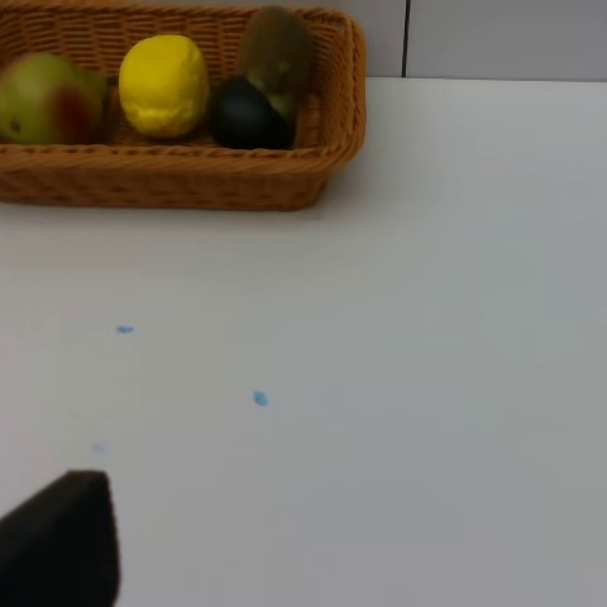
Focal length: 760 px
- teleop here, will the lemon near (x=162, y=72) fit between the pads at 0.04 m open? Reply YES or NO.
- NO
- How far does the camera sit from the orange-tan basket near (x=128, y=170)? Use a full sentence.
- Looking through the camera, the orange-tan basket near (x=128, y=170) is about 0.484 m away.
